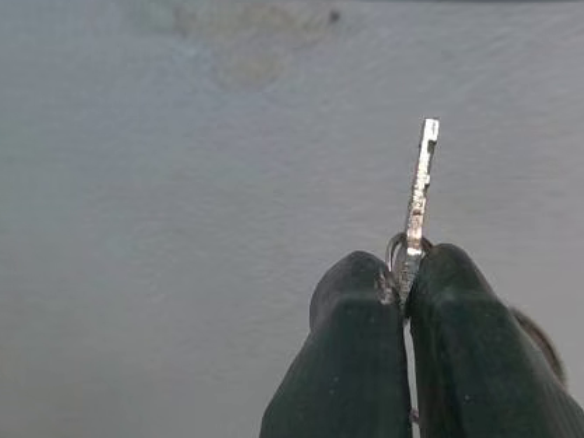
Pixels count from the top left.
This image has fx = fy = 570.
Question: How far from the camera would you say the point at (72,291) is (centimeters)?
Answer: 44.5 centimeters

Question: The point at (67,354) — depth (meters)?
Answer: 0.478 meters

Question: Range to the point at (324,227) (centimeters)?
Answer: 36.1 centimeters

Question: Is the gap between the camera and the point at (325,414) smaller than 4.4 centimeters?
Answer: no

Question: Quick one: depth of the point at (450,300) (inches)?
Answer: 3.0 inches

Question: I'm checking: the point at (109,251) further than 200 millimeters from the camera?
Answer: yes

